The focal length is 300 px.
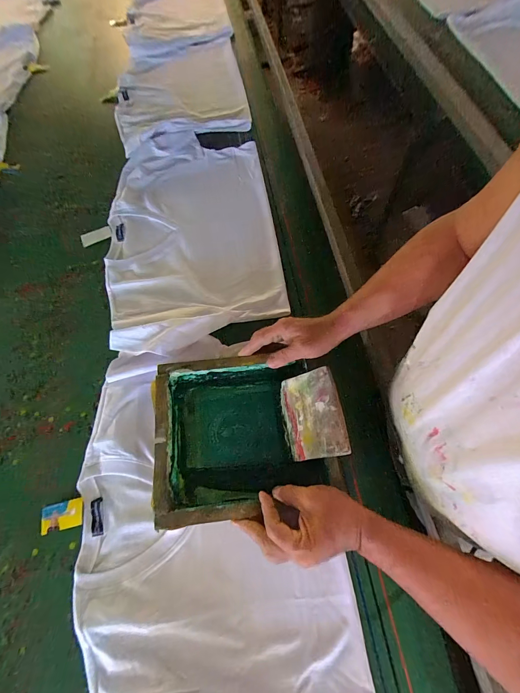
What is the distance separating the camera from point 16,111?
87.4 centimetres

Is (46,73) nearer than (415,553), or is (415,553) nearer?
(415,553)

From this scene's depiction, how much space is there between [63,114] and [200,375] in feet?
3.14

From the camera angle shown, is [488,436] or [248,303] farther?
[248,303]

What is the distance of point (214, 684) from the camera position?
0.37 m

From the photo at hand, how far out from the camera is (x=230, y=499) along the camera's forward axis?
0.45 meters

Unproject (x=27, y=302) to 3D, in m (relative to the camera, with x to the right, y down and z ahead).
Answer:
(-0.484, -0.092, 0.624)

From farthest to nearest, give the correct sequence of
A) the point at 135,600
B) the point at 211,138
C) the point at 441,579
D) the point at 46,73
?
the point at 46,73 > the point at 211,138 > the point at 135,600 > the point at 441,579

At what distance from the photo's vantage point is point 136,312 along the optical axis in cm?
59.3

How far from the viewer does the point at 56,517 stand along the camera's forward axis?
1.525 feet

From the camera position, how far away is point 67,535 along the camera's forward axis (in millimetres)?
460

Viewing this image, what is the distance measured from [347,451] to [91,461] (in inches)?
15.90

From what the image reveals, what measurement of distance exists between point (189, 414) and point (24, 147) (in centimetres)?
94.5

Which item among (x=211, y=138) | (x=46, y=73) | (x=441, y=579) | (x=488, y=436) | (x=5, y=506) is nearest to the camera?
(x=488, y=436)

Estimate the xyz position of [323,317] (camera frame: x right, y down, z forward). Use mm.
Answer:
(101, -47, 481)

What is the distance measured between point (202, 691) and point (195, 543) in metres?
0.15

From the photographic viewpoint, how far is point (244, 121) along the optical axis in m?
0.81

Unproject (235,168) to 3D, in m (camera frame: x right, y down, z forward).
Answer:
(-0.062, -0.445, 0.753)

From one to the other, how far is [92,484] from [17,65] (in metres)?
1.40

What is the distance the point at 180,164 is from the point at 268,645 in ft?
3.12

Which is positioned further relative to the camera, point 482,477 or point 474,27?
point 474,27

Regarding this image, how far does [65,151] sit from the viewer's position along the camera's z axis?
35.64 inches

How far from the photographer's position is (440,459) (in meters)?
0.33
